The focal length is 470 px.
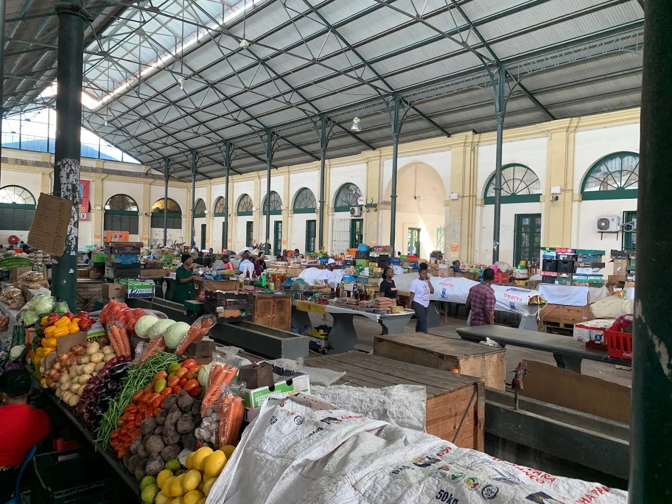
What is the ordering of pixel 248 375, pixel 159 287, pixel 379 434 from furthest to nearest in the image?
pixel 159 287 → pixel 248 375 → pixel 379 434

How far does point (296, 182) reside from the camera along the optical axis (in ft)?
86.8

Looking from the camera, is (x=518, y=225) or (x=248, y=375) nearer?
(x=248, y=375)

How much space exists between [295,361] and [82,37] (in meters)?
4.67

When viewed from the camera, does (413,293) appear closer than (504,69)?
Yes

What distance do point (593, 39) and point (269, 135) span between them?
1487 centimetres

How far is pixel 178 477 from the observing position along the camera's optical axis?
6.79ft

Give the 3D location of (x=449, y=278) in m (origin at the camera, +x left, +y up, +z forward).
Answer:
(-2.91, -0.69, 12.07)

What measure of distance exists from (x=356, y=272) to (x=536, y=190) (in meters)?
8.39

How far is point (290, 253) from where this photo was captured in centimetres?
2020

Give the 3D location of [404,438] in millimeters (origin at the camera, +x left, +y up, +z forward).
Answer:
(-285, -772, 1944)

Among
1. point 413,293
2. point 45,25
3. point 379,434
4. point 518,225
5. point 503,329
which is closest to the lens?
point 379,434

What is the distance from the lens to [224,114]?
2267cm

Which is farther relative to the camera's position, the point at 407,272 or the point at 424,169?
the point at 424,169

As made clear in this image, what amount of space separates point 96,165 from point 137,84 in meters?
11.0

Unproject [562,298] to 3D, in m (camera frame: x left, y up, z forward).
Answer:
(-4.79, -0.98, 9.95)

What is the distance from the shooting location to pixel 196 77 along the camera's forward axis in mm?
20078

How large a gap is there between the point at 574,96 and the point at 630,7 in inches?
163

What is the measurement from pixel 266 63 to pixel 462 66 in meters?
7.32

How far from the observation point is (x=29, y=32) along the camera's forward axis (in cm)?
1463

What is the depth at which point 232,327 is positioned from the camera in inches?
195

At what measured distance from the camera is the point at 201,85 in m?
20.9

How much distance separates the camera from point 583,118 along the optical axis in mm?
15688
